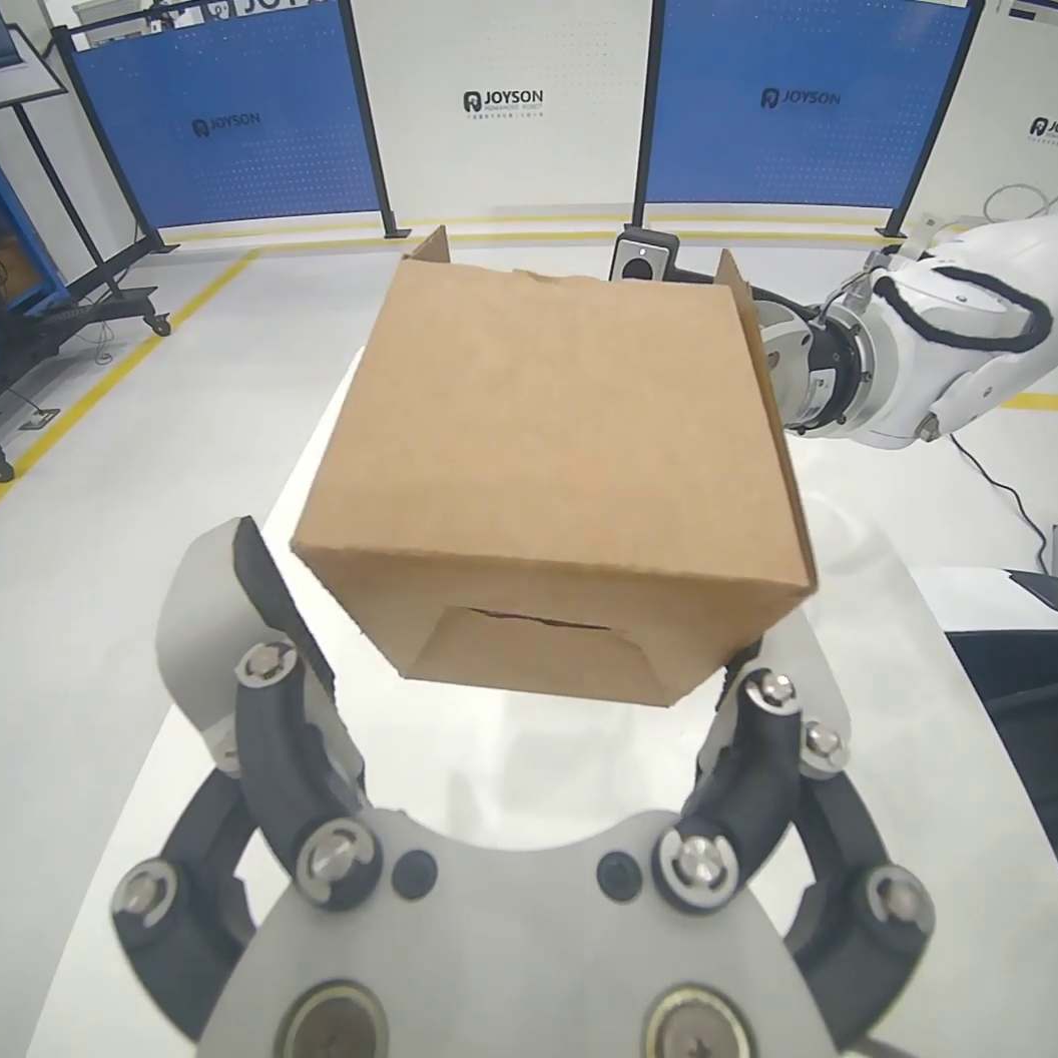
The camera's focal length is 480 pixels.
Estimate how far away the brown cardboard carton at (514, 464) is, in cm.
8.1
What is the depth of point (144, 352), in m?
2.04
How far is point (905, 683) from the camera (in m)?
0.35
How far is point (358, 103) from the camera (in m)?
2.38
